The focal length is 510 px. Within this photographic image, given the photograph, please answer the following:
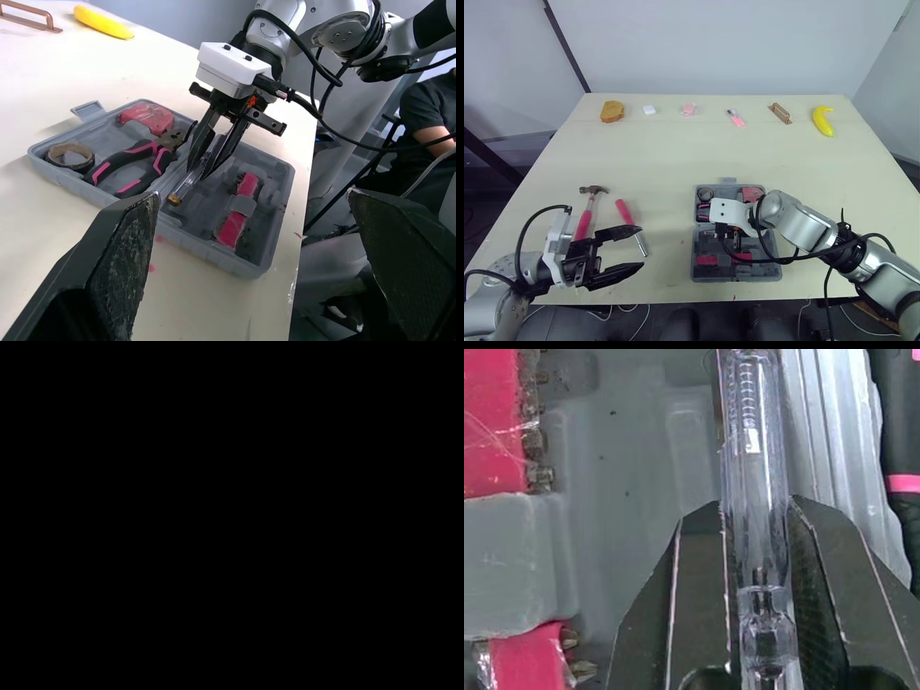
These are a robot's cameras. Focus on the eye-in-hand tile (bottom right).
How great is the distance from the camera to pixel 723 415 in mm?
102

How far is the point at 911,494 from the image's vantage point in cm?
11.2

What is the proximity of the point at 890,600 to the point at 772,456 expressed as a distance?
0.041 metres

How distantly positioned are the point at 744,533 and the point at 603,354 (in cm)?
5.7

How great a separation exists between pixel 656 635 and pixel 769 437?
50 millimetres

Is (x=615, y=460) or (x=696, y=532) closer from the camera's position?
(x=696, y=532)

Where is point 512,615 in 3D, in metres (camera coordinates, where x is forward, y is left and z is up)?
(0.111, 0.039, -0.021)

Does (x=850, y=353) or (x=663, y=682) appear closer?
(x=663, y=682)

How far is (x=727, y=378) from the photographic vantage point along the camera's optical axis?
102 millimetres

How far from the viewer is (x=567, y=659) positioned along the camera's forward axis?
115 mm

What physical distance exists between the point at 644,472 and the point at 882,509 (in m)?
0.055

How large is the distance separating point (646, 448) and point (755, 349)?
3.5 centimetres

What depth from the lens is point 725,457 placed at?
0.101m

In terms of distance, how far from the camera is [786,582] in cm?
9.3

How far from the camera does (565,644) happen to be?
0.375 feet

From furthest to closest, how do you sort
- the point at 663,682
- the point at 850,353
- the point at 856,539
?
the point at 850,353, the point at 856,539, the point at 663,682

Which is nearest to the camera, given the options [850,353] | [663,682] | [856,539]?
[663,682]

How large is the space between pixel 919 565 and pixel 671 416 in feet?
0.218

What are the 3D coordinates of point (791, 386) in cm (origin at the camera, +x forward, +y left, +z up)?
(10.8, -2.2, 2.9)

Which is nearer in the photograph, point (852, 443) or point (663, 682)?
point (663, 682)

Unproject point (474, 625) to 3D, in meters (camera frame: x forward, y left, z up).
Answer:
(0.113, 0.048, -0.023)

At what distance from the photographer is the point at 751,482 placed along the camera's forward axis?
97mm

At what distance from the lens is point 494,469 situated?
0.364 feet
